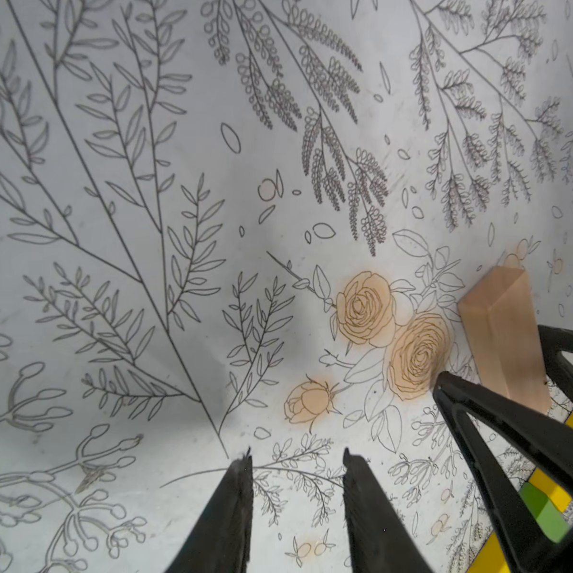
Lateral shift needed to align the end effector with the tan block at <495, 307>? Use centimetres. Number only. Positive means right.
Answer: +8.8
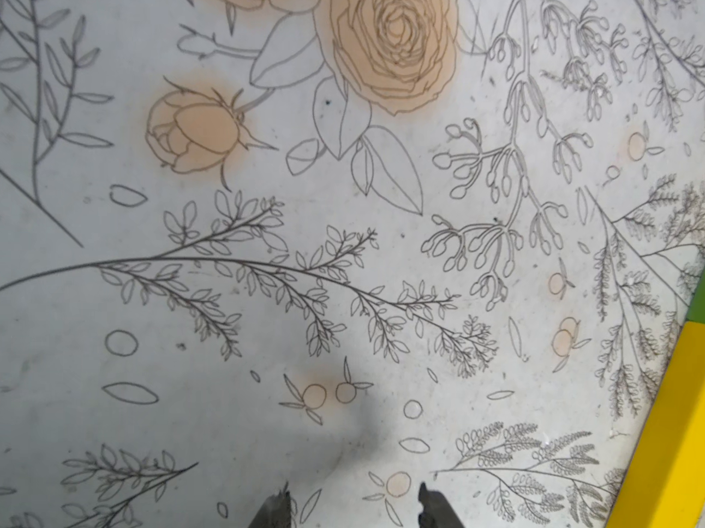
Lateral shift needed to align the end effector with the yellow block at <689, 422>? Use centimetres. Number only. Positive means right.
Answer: +13.0
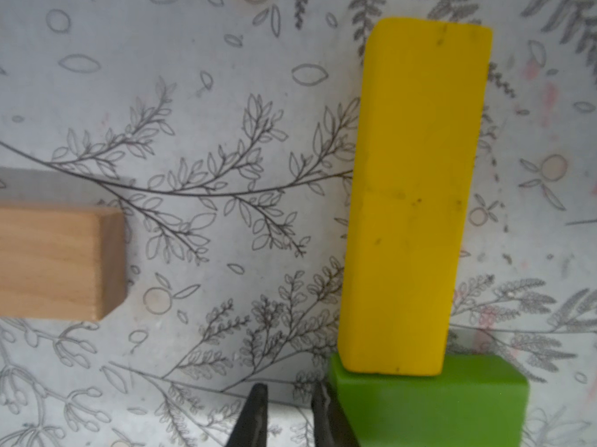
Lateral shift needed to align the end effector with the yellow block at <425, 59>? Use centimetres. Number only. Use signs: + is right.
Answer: +3.3
